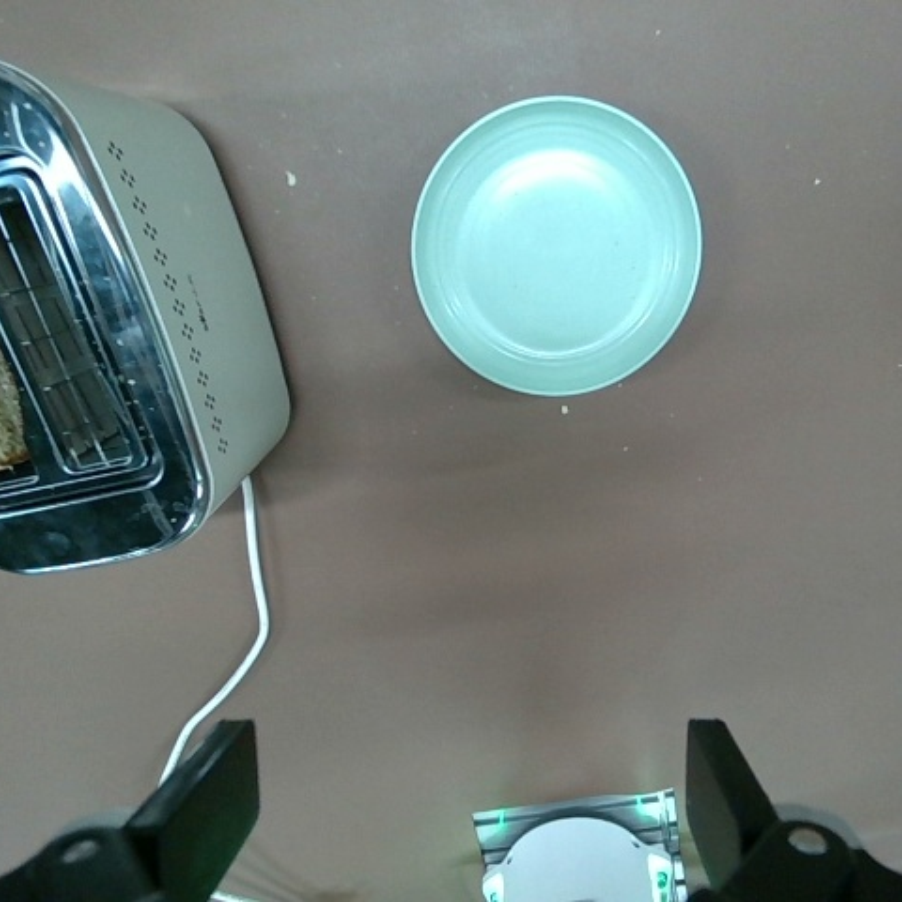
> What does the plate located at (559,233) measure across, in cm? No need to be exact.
Approximately 20 cm.
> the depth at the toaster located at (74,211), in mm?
I'd estimate 334 mm.
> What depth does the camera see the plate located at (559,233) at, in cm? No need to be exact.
Approximately 51 cm.
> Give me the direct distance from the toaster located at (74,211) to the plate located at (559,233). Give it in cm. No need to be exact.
I'd say 30 cm.
